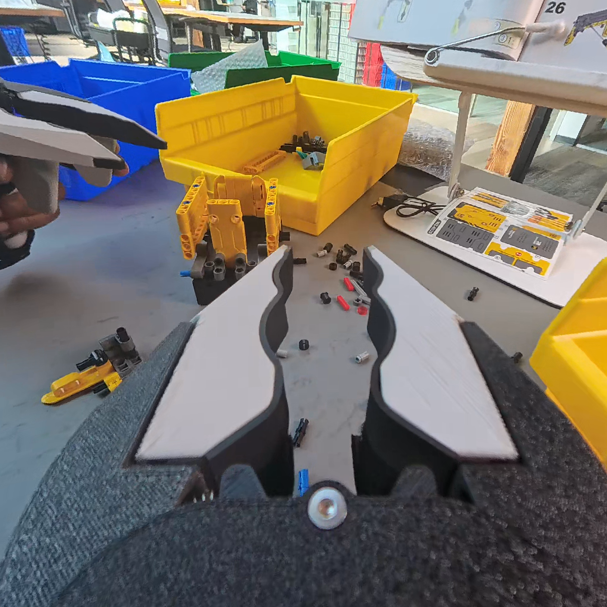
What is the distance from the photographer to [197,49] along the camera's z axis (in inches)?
122.52

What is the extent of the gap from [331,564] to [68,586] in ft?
0.118

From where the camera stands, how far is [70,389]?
228mm

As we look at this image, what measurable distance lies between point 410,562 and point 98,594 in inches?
1.56

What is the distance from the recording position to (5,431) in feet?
0.699

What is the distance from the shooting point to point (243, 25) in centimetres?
280.2

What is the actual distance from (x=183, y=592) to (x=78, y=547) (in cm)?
2.0

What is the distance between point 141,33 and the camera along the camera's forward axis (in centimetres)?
206.0

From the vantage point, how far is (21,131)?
0.201 m

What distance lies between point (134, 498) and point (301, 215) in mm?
308

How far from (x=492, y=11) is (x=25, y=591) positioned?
375 millimetres

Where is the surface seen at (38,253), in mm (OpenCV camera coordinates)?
(-243, -50, 342)

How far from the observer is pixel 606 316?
185mm

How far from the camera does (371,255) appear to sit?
0.124 meters

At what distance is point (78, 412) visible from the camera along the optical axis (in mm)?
220

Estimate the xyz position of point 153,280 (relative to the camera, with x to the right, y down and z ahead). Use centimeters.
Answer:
(-12.8, -2.3, 31.4)

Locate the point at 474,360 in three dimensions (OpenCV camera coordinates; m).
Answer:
(0.041, 0.013, 0.080)
